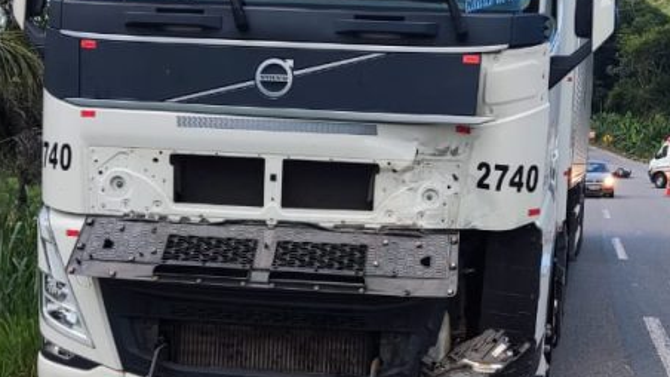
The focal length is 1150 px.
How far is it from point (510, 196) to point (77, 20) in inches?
83.8

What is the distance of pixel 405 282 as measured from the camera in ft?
16.2

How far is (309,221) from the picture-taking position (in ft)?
17.3

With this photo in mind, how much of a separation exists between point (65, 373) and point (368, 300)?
1.49m

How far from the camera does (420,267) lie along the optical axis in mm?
5006

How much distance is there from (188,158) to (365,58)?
3.15 ft

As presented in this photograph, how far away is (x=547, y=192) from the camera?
5.52 meters

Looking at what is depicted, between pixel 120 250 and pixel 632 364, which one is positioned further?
pixel 632 364

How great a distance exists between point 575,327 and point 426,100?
5809 mm

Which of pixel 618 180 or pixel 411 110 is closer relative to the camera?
pixel 411 110

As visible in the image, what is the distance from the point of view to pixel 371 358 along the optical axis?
5.21 metres

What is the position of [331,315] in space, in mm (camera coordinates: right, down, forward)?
(-14, 567, 5125)

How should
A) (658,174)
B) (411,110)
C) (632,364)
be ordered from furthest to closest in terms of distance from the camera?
1. (658,174)
2. (632,364)
3. (411,110)

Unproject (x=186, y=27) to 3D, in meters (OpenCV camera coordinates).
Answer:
(-0.66, -0.72, 5.20)

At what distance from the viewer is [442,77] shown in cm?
507

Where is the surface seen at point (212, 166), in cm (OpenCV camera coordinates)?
(-56, -10, 538)

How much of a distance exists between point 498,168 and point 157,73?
5.23 ft

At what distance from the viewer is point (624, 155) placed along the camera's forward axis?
2950 inches

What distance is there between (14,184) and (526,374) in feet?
28.9

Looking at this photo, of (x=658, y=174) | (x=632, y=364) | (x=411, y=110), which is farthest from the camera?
(x=658, y=174)

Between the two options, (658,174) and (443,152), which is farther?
(658,174)

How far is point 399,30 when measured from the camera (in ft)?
16.6

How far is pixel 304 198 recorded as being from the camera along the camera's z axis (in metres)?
5.30
